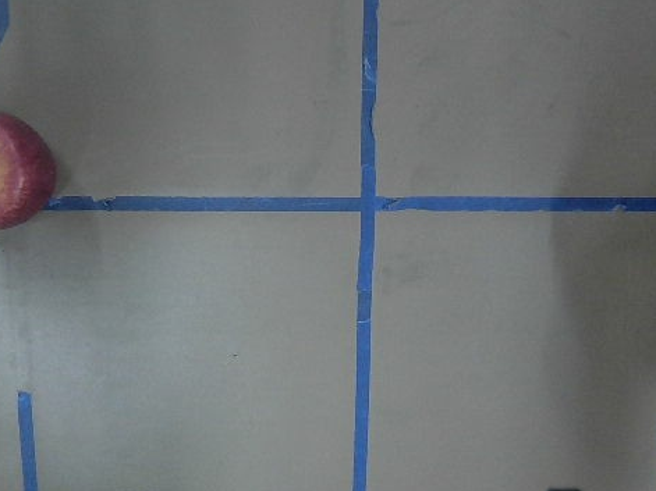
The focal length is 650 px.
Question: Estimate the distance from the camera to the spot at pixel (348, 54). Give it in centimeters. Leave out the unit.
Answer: 43.7

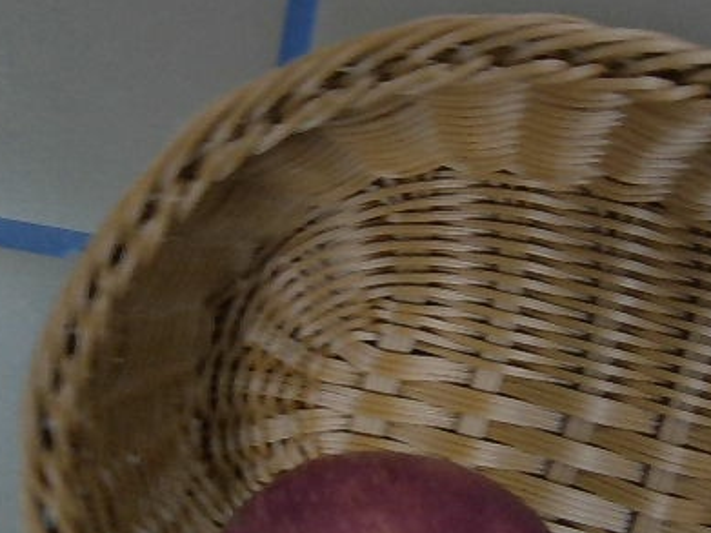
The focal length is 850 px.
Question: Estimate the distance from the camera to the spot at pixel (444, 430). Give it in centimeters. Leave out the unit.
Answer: 27.9

